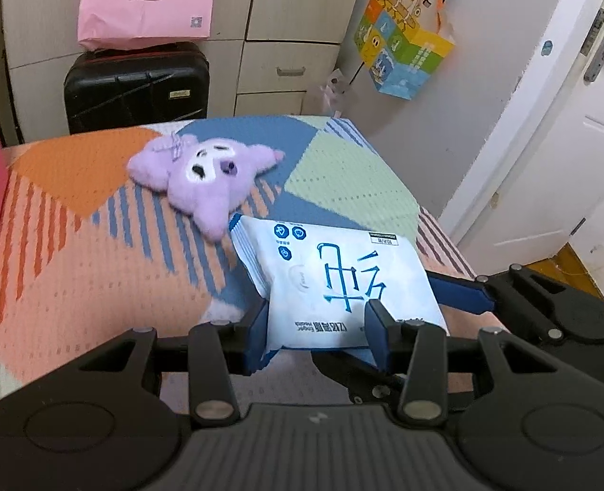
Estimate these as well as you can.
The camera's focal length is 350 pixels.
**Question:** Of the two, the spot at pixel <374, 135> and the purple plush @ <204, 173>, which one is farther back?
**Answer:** spot at pixel <374, 135>

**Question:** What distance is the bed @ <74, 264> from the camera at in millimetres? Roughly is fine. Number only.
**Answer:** 206

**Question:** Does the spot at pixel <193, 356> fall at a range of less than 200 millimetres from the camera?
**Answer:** Yes.

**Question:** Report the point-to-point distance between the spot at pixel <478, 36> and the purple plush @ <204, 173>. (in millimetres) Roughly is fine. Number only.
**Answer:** 693

